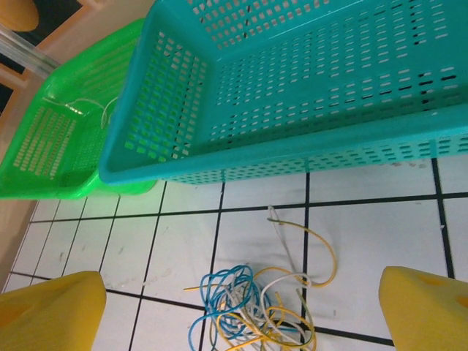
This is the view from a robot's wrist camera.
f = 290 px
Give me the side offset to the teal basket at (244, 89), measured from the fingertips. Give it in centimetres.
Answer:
Right by 1.0 cm.
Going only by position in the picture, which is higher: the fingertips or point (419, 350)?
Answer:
The fingertips.
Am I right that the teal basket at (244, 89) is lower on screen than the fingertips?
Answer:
No.
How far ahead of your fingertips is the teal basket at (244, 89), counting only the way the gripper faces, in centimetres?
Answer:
30.9 cm.
